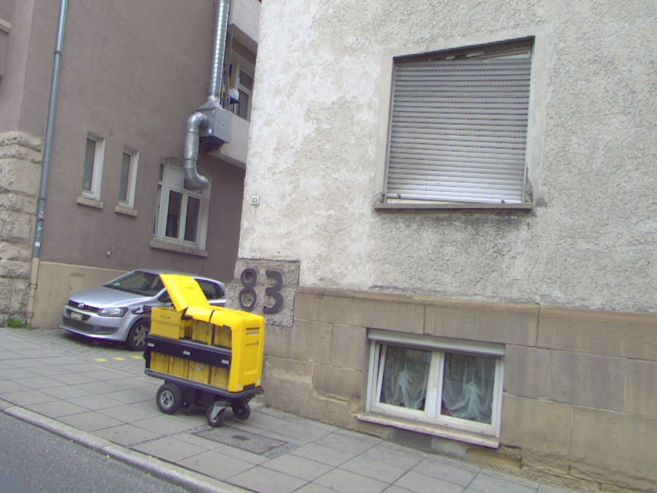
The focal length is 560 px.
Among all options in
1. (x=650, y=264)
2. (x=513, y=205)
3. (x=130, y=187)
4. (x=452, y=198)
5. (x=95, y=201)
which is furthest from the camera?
(x=130, y=187)

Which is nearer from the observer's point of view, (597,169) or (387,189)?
(597,169)

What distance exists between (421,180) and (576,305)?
78.0 inches

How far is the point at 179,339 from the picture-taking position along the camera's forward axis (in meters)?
5.91

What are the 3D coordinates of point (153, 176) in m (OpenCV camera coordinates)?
(-4.07, -1.57, 12.63)

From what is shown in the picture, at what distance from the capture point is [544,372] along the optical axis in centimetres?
545

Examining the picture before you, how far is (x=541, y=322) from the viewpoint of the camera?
18.1 feet

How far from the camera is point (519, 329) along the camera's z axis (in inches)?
220

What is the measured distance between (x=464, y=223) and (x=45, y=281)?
7.77 meters

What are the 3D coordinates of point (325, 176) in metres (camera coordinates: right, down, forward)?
(-0.05, -0.81, 6.76)

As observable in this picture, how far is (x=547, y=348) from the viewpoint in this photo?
5.46 meters

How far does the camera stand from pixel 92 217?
1102 cm

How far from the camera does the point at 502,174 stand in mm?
6003

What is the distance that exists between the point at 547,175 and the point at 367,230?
189cm

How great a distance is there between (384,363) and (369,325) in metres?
0.51

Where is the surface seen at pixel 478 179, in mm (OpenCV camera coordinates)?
(1554, -675, 6097)

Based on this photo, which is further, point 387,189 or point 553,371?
point 387,189

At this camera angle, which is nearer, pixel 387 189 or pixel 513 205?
pixel 513 205

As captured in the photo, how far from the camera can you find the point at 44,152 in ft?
32.5

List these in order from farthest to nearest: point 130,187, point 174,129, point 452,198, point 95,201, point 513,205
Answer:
point 174,129
point 130,187
point 95,201
point 452,198
point 513,205

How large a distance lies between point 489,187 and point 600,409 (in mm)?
2278

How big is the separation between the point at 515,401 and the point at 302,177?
336 cm

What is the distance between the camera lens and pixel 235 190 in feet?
51.1
